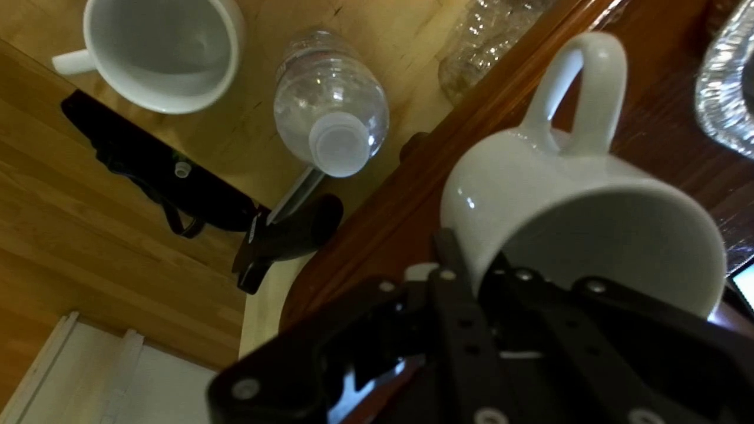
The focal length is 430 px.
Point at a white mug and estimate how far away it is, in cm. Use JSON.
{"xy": [163, 43], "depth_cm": 32.2}
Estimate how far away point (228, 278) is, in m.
1.458
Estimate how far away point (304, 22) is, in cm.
34.6
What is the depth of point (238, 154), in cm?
39.0
